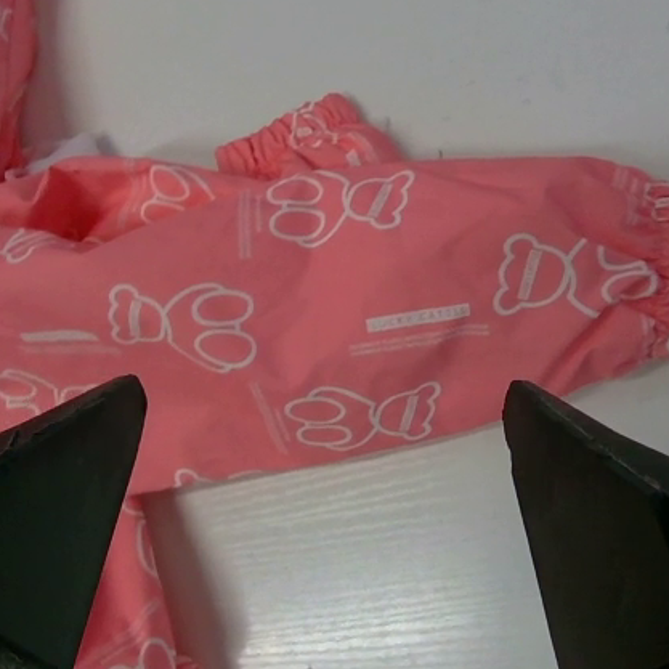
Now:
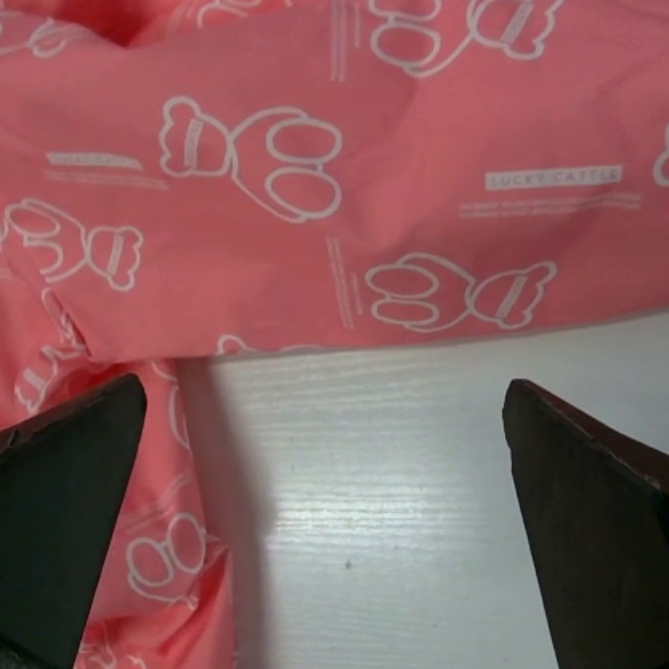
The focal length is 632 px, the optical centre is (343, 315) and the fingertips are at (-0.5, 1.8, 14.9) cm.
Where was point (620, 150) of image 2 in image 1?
[465, 291]
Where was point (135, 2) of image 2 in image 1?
[91, 203]
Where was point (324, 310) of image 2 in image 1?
[260, 440]
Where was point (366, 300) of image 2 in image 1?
[291, 429]
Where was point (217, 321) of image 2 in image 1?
[172, 458]
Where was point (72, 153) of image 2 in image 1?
[42, 332]
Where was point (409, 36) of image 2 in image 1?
[300, 216]
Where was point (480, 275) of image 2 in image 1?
[377, 399]
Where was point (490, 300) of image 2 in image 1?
[391, 418]
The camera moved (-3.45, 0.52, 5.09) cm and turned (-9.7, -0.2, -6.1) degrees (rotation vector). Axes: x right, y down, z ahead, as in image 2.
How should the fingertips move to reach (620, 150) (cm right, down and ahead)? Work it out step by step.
Same point in image 1: (465, 291)
Lens distortion: small
Without the rotation = (465, 291) rotated by (9.7, 0.2, 6.1) degrees = (477, 196)
Shift in x = 477 − 620 = -143 px
Pixels from centre = 477 − 343 = 134 px
Depth = (focal length × move right − pixels from centre × move ahead) / shift = (632 × (-3.45) − 134 × 5.09) / (-143) = (-2180.4 − 682.06) / (-143) = -2862.46 / (-143) = 20.0 cm
Right of the camera = (x − centre x) × depth / focal length = (620 − 343) × 20.0 / 632 = 8.8 cm
Down from the camera = (y − centre y) × depth / focal length = (150 − 315) × 20.0 / 632 = -5.2 cm
Offset = (right, down, depth) − fingertips = (8.8, -5.2, 20.0) − (-0.5, 1.8, 14.9) = (9.3, -7.0, 5.1) cm
If I closed now, would that point be between the fingertips? no
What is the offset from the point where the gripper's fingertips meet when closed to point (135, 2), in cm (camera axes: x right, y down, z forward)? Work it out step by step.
Same point in image 1: (91, 203)
Lens distortion: small
Without the rotation = (91, 203) rotated by (9.7, 0.2, 6.1) degrees = (101, 61)
Shift in y = 61 − 2 = 59 px
Pixels from centre = 61 − 315 = -254 px
Depth = (focal length × move down − pixels from centre × move ahead) / shift = (632 × 0.52 − (-254) × 5.09) / 59 = (328.64 − (-1292.86)) / 59 = 1621.5 / 59 = 27.5 cm
Right of the camera ≈ -9.2 cm
Down from the camera ≈ -13.8 cm
Offset = (right, down, depth) − fingertips = (-9.2, -13.8, 27.5) − (-0.5, 1.8, 14.9) = (-8.7, -15.6, 12.6) cm
If I closed now, would that point be between the fingertips? no
